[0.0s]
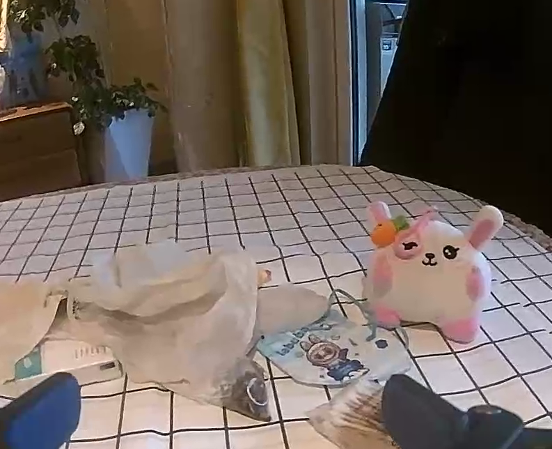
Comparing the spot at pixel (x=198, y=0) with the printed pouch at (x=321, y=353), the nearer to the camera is the printed pouch at (x=321, y=353).
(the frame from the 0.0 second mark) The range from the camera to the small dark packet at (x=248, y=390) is 35.3 cm.
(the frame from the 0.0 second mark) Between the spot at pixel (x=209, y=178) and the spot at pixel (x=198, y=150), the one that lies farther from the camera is the spot at pixel (x=198, y=150).
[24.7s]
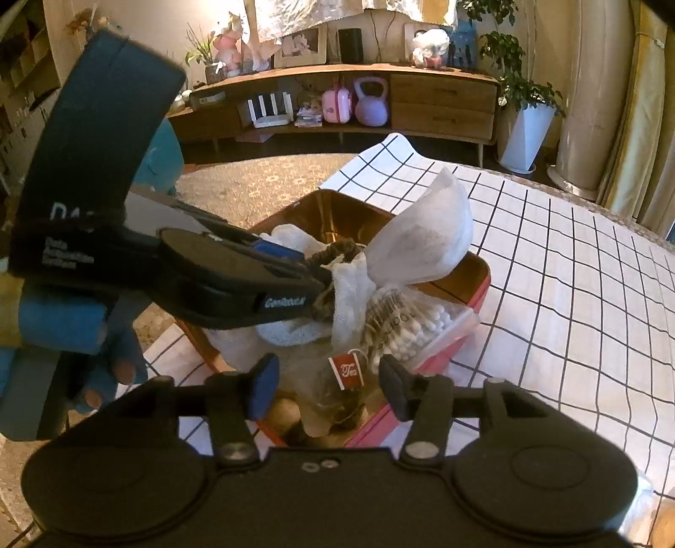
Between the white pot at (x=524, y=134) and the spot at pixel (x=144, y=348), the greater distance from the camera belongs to the white pot at (x=524, y=134).
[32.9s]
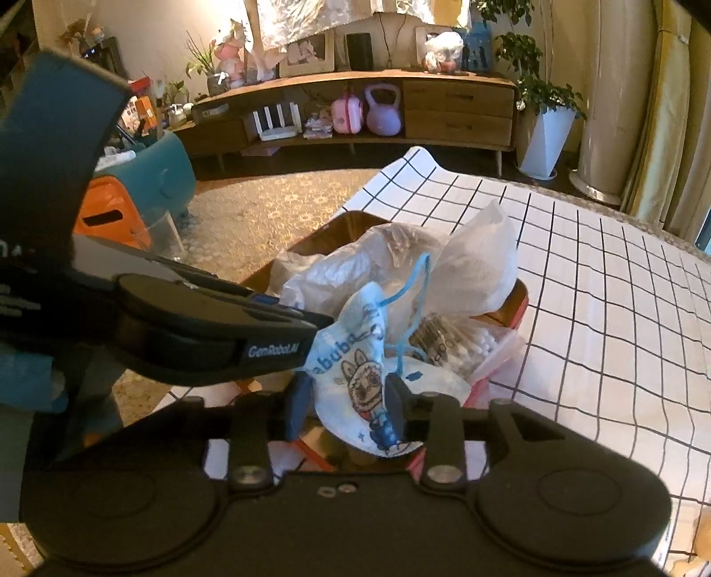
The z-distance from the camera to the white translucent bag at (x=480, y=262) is 20.1 cm.
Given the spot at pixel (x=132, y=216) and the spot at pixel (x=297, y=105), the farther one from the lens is the spot at pixel (x=297, y=105).
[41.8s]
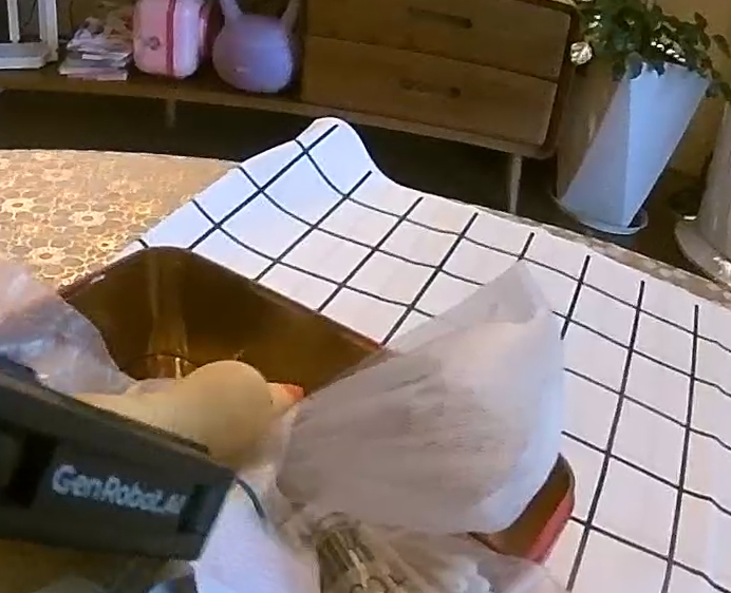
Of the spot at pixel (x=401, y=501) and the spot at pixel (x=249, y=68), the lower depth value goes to the spot at pixel (x=401, y=501).
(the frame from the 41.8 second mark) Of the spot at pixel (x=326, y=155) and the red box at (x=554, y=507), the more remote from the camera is the spot at pixel (x=326, y=155).
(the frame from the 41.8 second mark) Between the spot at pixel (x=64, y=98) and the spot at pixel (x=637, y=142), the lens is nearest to the spot at pixel (x=637, y=142).
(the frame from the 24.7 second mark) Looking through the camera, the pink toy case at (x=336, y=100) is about 137.5 cm away.
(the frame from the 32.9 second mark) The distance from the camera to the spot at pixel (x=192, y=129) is 159.8 cm.
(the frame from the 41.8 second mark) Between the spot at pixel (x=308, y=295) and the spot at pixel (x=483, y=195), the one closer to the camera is the spot at pixel (x=308, y=295).
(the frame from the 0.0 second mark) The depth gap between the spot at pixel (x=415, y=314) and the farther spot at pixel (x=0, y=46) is 132.8 cm.
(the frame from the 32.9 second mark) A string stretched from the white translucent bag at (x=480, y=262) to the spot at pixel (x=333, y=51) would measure 176.4 cm.
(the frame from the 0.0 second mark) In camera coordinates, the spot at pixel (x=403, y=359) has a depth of 38.4 cm.
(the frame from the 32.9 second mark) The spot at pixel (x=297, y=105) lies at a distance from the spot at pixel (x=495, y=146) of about 103.5 cm.
